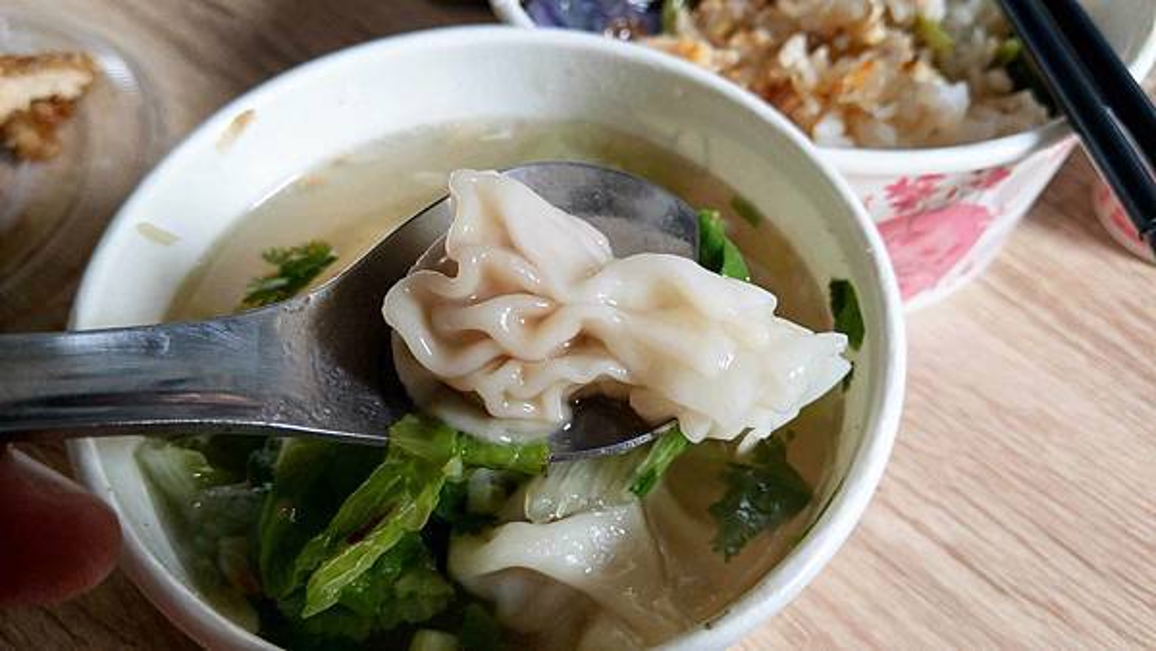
the wonton dumpling seen at column 592, row 330 tip-to-tip length = 5.9 centimeters
measured depth of the wonton dumpling seen at column 592, row 330 = 24.6 centimeters
